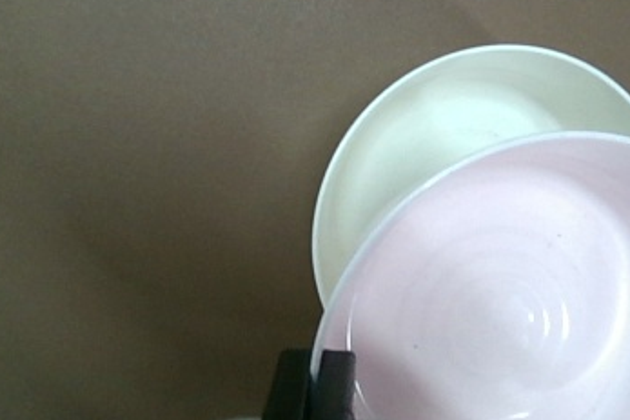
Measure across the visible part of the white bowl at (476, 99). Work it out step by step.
Physical span ≈ 11.2 cm
Opposite edges: (314, 213), (603, 73)
Apparent span = √((603 − 314)² + (213 − 73)²) = 321 px
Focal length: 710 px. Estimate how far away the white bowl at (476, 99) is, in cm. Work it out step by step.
Distance = focal length × physical span / apparent span = 710 × 11.2 / 321 = 24.8 cm
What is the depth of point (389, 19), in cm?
24.7
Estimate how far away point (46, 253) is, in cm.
23.8
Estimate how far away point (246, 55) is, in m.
0.241
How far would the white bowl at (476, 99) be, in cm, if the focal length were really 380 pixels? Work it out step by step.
Distance = focal length × physical span / apparent span = 380 × 11.2 / 321 = 13.3 cm
